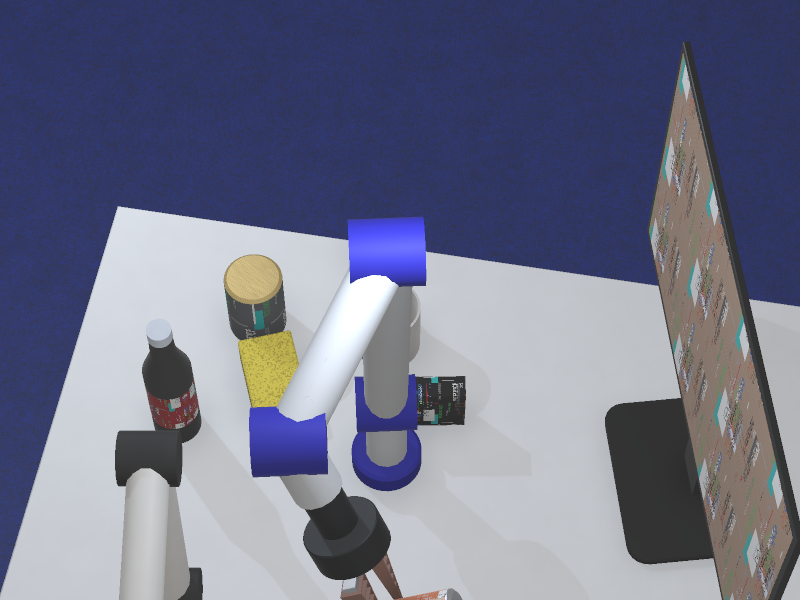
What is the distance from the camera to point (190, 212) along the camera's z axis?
3645 millimetres

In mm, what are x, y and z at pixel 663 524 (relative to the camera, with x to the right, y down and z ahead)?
(322, 274, 2408)

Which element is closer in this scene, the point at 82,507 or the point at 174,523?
the point at 174,523

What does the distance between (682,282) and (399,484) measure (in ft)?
1.410

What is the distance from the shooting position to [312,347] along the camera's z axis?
1.857m

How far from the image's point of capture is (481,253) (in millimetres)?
3597

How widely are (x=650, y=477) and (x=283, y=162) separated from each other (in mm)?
1450

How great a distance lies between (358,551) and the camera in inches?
75.43

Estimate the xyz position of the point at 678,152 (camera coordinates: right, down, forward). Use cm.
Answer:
(32.2, -17.1, 227.7)

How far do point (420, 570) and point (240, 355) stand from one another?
365mm

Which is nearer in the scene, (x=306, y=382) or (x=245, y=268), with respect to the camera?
(x=306, y=382)

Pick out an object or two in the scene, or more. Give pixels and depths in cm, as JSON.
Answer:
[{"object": "monitor", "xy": [710, 387], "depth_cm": 221.4}, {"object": "can", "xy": [255, 297], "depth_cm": 246.2}]

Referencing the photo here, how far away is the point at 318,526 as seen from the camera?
6.304 ft

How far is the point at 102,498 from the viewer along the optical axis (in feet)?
8.000

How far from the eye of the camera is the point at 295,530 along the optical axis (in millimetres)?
2415

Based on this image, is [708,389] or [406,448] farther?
[406,448]

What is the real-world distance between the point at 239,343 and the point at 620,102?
148.0 centimetres

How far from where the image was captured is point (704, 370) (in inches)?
88.13
